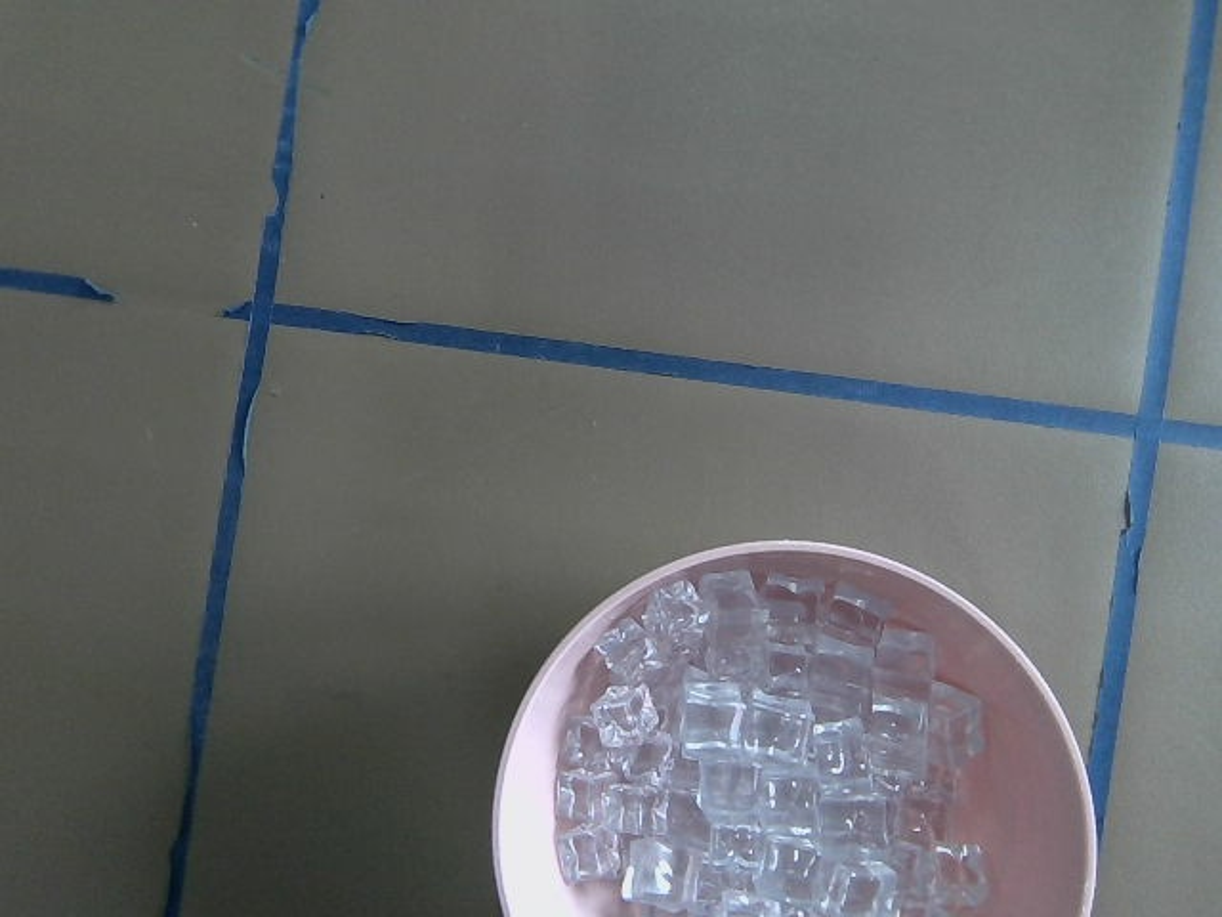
To reach the ice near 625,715, which way would the pink bowl near 1024,788 need to slide across the image, right or left? Answer in JSON.
=> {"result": "left"}
Hey, can you tell me if the ice is narrower than 6 cm? Answer in JSON.
=> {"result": true}
